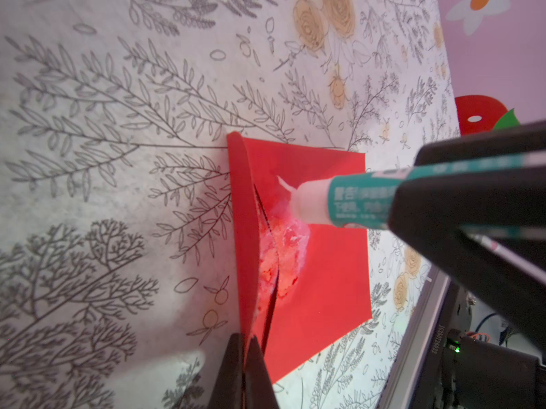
Check: the surface at column 178, row 177 nearer than 12 centimetres to camera? -> Yes
Between the surface at column 288, row 192 and the surface at column 385, row 321, which is further from where the shot was taken? Reply in plain English. -> The surface at column 385, row 321 sits farther back.
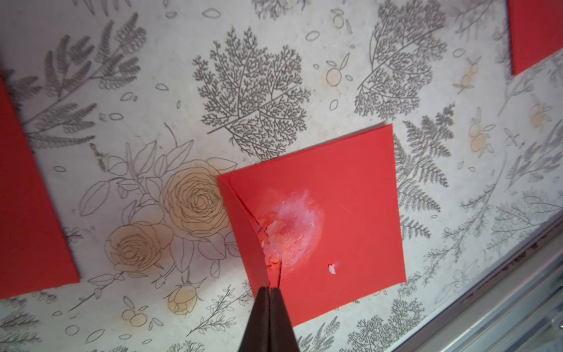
Check: the surface at column 237, row 333 nearer than 30 centimetres to camera? -> Yes
Between the surface at column 171, row 35 and the surface at column 436, row 184, which is further from where the shot was taken? Reply in plain English. -> The surface at column 436, row 184 sits farther back.
